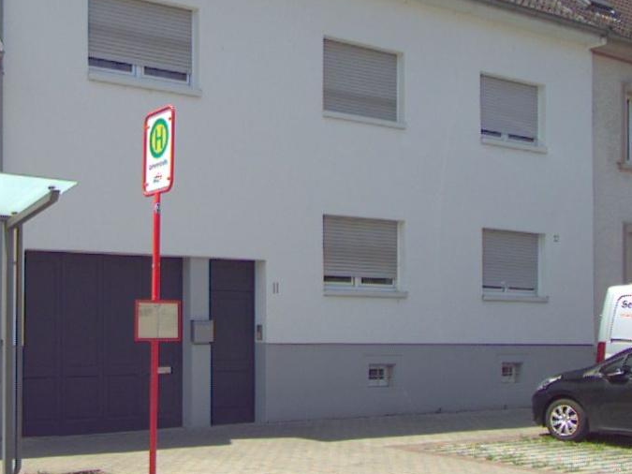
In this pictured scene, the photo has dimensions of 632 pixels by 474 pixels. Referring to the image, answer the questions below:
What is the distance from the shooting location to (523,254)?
1988cm

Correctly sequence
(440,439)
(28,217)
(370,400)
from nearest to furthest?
1. (28,217)
2. (440,439)
3. (370,400)

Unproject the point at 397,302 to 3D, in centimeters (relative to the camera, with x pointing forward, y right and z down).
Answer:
(1706, 136, 113)

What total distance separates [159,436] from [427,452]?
12.2 feet

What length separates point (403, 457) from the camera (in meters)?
11.7

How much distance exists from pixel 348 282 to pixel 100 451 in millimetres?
6414

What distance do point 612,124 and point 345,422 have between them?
33.3 feet

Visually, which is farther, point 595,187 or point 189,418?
point 595,187

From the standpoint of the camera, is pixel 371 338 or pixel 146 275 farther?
pixel 371 338

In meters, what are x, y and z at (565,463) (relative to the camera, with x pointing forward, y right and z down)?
(11.71, 2.86, 2.60)

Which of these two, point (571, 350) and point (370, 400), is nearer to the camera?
point (370, 400)

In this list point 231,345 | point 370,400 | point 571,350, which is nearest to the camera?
point 231,345

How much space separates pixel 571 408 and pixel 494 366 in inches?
187

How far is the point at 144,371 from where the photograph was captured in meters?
13.6

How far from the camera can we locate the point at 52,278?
12.7 m

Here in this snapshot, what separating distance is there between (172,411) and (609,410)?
6.05 meters

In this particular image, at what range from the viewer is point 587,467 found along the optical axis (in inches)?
456

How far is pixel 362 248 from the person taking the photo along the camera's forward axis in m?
16.8

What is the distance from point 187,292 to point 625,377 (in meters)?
6.11

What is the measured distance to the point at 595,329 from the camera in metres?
17.0

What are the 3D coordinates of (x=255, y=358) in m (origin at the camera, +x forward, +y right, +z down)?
(14.94, -0.99, 1.87)

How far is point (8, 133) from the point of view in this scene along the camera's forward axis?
12.1 meters

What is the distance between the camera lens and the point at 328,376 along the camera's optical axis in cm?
1580
